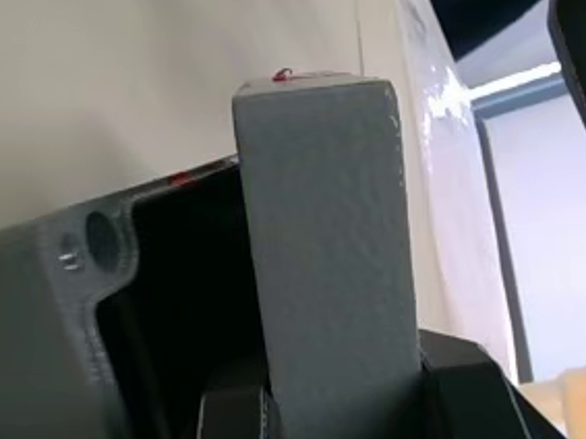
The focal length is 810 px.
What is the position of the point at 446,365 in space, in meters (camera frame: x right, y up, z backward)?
(0.016, -0.016, -0.086)

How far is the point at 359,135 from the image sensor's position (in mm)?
84

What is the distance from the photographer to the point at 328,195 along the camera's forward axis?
84 millimetres

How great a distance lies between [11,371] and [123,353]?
0.044ft

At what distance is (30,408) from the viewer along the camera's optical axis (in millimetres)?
92

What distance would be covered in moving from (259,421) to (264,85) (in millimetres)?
37

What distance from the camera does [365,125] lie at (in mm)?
84

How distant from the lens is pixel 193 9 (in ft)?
0.849

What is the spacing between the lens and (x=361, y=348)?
0.084m

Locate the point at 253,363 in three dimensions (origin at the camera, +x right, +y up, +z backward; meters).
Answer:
(-0.005, -0.018, -0.101)

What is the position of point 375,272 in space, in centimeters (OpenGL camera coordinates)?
(0.8, -0.6, -8.4)

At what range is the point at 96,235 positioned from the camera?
0.097m

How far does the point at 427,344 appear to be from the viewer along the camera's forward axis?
0.093 meters

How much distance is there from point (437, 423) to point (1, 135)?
11.0 centimetres

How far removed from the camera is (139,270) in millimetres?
102
